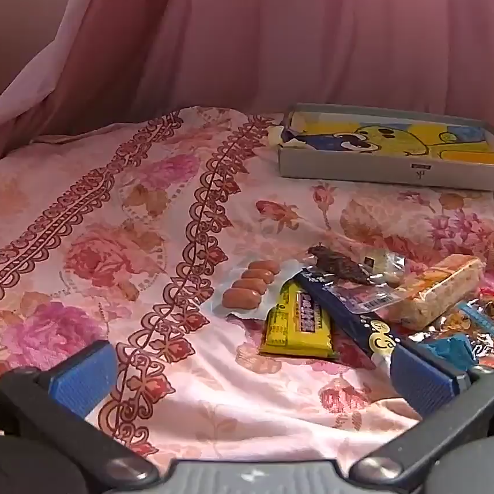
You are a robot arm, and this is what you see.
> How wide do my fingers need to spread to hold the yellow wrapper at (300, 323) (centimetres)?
That'd be about 5.1 centimetres.
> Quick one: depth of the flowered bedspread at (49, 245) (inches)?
Estimated at 15.8 inches.
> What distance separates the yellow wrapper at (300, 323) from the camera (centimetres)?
Close to 34.0 centimetres.
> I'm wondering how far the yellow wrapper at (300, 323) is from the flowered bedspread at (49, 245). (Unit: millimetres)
Around 261 millimetres.
